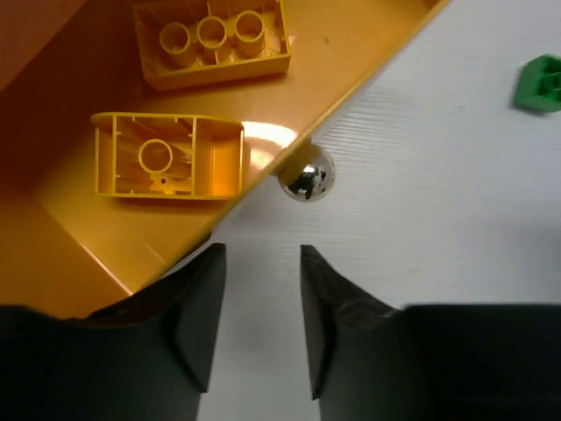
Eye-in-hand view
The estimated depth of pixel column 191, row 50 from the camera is 0.143m.
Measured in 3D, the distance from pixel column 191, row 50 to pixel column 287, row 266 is 0.180m.
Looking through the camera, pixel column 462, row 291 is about 0.281m away.
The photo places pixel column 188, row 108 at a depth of 0.160m.
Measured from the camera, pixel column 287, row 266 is 0.277m away.
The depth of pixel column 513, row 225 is 0.277m.
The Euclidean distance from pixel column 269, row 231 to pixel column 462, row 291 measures 0.166m.
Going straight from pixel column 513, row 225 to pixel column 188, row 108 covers 0.269m.
